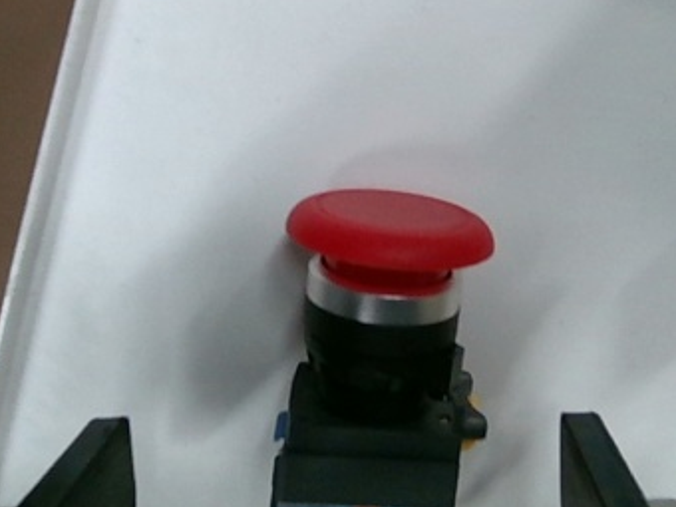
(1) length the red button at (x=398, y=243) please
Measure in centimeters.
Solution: Roughly 5.2 cm.
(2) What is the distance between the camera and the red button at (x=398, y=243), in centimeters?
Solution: 18.3 cm from the camera.
